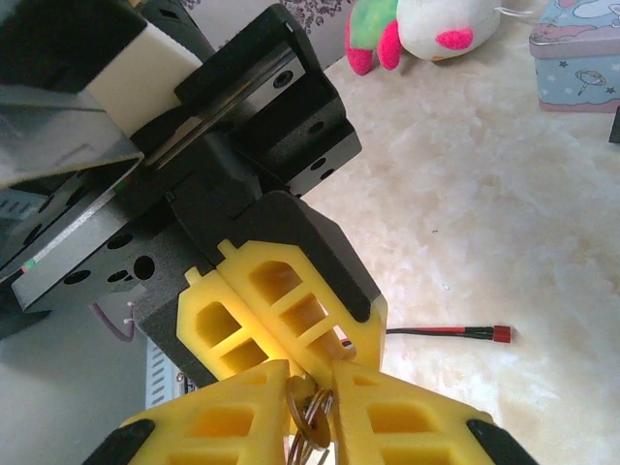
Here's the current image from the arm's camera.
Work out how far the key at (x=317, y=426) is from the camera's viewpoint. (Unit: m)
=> Maybe 0.087m.
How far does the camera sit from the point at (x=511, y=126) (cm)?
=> Roughly 36.7cm from the viewpoint.
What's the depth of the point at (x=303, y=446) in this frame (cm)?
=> Around 8.3cm.
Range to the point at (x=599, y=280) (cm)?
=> Depth: 26.0cm.
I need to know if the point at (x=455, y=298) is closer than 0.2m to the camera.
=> No.
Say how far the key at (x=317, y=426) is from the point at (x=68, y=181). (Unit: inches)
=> 3.3in
